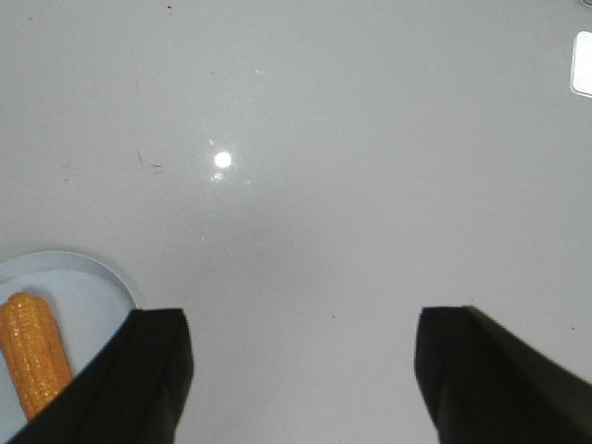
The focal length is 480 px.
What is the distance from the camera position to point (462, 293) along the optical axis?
1.558 ft

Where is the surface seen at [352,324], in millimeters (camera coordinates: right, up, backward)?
(53, -97, -458)

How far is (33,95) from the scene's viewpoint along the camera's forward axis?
20.96 inches

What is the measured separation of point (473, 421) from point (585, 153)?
557 mm

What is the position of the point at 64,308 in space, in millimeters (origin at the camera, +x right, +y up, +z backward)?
(-214, -80, -449)

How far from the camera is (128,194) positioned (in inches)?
19.46

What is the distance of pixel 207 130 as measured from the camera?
52.7 cm

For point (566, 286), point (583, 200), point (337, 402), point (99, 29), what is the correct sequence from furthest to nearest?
point (99, 29) > point (583, 200) > point (566, 286) > point (337, 402)

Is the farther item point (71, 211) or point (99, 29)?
point (99, 29)

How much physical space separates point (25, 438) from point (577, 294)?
20.42 inches

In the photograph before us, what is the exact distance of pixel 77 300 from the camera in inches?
17.80

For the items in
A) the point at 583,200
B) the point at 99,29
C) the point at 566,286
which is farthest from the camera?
the point at 99,29

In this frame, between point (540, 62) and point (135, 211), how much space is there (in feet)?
1.648

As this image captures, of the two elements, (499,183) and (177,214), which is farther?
(499,183)

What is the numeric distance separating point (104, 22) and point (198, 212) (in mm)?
275

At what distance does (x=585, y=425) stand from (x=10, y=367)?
0.436 metres

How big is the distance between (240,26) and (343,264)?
0.320 metres

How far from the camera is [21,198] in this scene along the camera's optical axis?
487 mm

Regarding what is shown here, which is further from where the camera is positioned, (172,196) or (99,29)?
(99,29)

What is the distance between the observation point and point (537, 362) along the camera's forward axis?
8.6 centimetres

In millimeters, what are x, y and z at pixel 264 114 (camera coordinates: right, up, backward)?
(-36, 121, -539)

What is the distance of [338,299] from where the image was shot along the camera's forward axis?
46.6 cm

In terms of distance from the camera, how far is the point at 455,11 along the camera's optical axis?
60.9 centimetres
